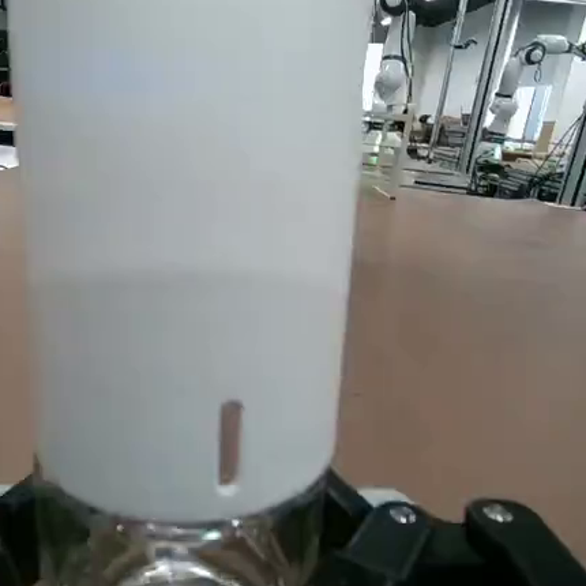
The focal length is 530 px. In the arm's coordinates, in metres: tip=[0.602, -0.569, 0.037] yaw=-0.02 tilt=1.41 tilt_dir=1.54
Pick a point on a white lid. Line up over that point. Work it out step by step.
White lid: pixel (194, 213)
Going straight down, the gripper lands at: (185, 553)
Error right in the image ≈ -0.003 m
Error up in the image ≈ -0.057 m (as if seen from straight overhead; perspective puts the point's pixel above the landing spot)
Image right, in the arm's axes = (cos(yaw), sin(yaw)) = (cos(-0.02), sin(-0.02)) = (1.000, -0.020)
Image up, in the arm's axes = (-sin(yaw), cos(yaw)) = (0.020, 1.000)
Move = error right * image right + error up * image up = -0.003 * (1.000, -0.020) + (-0.057) * (0.020, 1.000) = (-0.004, -0.057) m
Goal = tip + move = (0.602, -0.569) + (-0.004, -0.057) = (0.598, -0.626) m
Distance to move = sqrt((-0.004)^2 + (-0.057)^2) = 0.057 m
Already lined up (within 0.02 m)? 0.057 >= 0.02, so no
